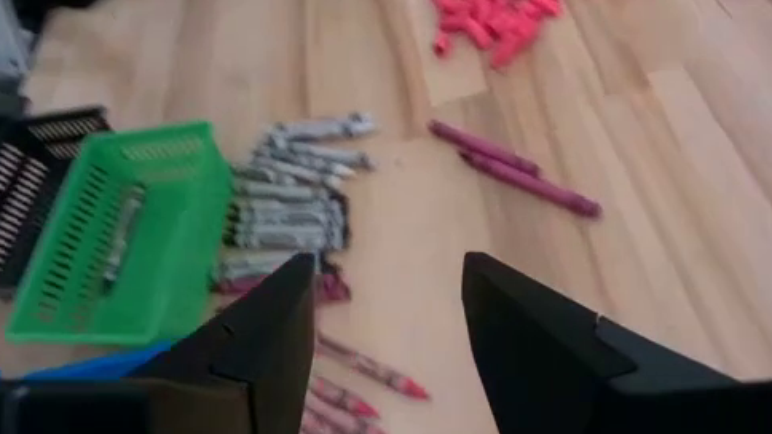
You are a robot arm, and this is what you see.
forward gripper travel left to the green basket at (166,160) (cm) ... 27
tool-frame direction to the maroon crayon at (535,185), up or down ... down
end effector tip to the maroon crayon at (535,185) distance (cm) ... 23
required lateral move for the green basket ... left
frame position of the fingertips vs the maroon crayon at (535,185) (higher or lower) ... lower
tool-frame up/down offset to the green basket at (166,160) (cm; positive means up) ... -6
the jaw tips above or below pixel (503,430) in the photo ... above
